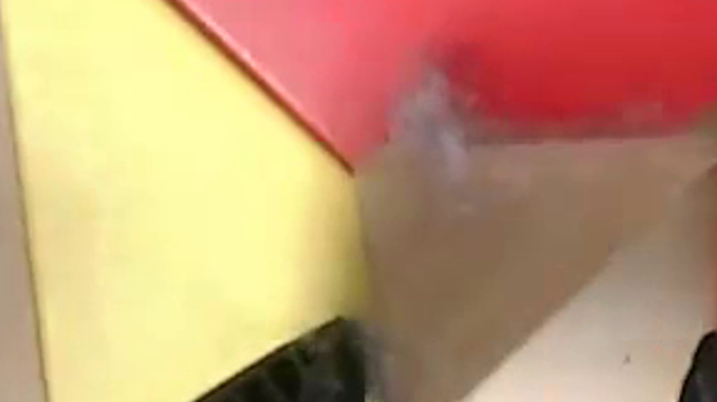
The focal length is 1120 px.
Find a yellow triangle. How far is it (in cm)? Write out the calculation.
Position in the image: (189, 217)
Endpoints: (21, 166), (302, 131)
Size in pixels = sqrt((302 - 21)^2 + (166 - 131)^2) = 283 px
Physical size: about 3.4 cm
Depth = focal length * physical size / size in pixels = 1120 * 3.4 / 283 = 13.5 cm
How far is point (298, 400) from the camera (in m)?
0.114
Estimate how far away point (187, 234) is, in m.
0.131
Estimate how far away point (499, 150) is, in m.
0.116
